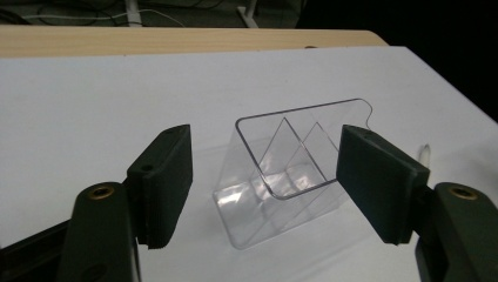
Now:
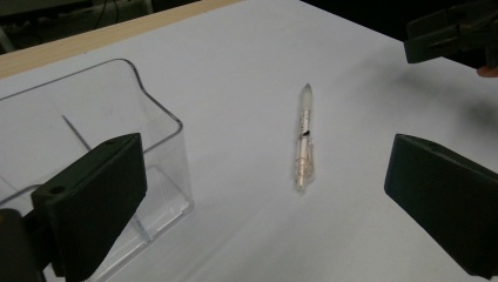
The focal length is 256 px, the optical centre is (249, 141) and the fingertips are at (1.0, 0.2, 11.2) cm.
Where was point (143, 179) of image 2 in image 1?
[404, 187]
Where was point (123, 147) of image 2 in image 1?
[418, 182]
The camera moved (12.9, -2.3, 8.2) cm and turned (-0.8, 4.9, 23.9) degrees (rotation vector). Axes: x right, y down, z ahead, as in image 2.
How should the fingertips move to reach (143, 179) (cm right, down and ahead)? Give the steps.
Match in image 1: (404, 187)
Lens distortion: small
With the camera's turn undone = (404, 187) rotated by (0.8, -4.9, -23.9) degrees = (380, 122)
Parallax in x = 380 − 143 = 237 px
Pixels from centre = 380 − 249 = 131 px
Depth = (focal length × move right − pixels from centre × move ahead) ÷ parallax = (256 × 12.9 − 131 × 8.2) ÷ 237 = (3302.4 − 1074.2) ÷ 237 = 2228.2 ÷ 237 = 9.4 cm
Right of the camera = (x − centre x) × depth ÷ focal length = (143 − 249) × 9.4 ÷ 256 = -3.9 cm
Down from the camera = (y − centre y) × depth ÷ focal length = (179 − 141) × 9.4 ÷ 256 = 1.4 cm
Offset = (right, down, depth) − fingertips = (-3.9, 1.4, 9.4) − (1.0, 0.2, 11.2) = (-4.9, 1.2, -1.8) cm
Between the fingers? maybe
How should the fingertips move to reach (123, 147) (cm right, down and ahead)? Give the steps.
Match in image 1: (418, 182)
Lens distortion: small
With the camera's turn undone = (418, 182) rotated by (0.8, -4.9, -23.9) degrees = (390, 113)
Parallax in x = 390 − 123 = 267 px
Pixels from centre = 390 − 249 = 141 px
Depth = (focal length × move right − pixels from centre × move ahead) ÷ parallax = (256 × 12.9 − 141 × 8.2) ÷ 267 = (3302.4 − 1156.2) ÷ 267 = 2146.2 ÷ 267 = 8.0 cm
Right of the camera = (x − centre x) × depth ÷ focal length = (123 − 249) × 8.0 ÷ 256 = -3.9 cm
Down from the camera = (y − centre y) × depth ÷ focal length = (147 − 141) × 8.0 ÷ 256 = 0.2 cm
Offset = (right, down, depth) − fingertips = (-3.9, 0.2, 8.0) − (1.0, 0.2, 11.2) = (-4.9, 0.0, -3.2) cm
Between the fingers? maybe
